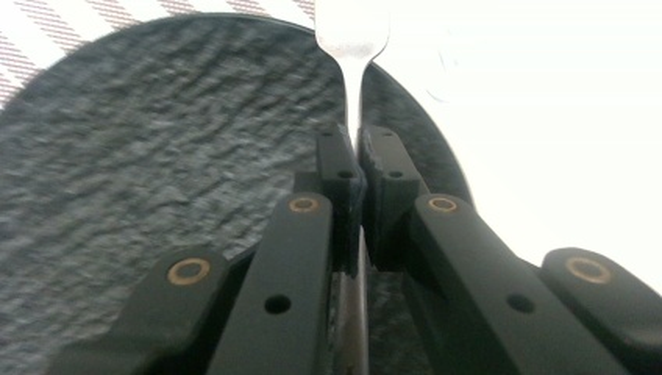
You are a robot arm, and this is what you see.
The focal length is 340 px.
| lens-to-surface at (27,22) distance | 14.9 centimetres |
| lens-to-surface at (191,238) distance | 14.4 centimetres |
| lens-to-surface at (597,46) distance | 16.3 centimetres |
